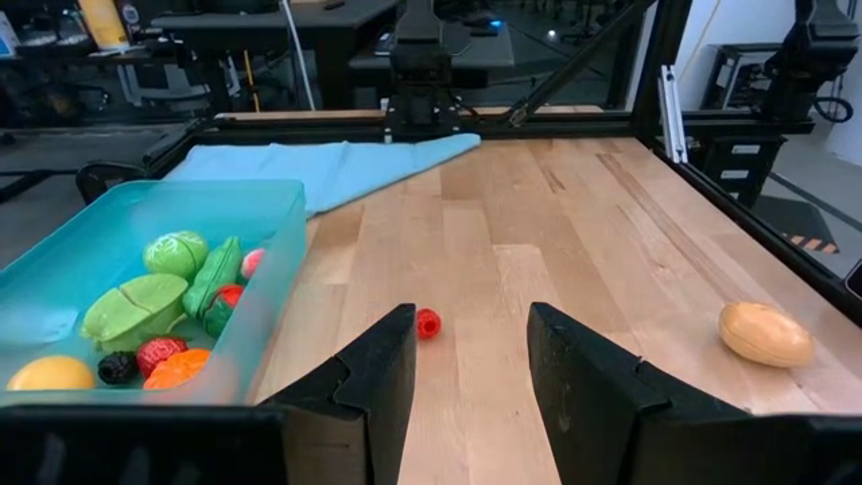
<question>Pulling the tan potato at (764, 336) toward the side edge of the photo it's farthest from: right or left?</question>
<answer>Left.</answer>
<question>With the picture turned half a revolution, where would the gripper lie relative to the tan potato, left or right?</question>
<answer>Right.</answer>
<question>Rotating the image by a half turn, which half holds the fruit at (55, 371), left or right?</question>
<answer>Right.</answer>
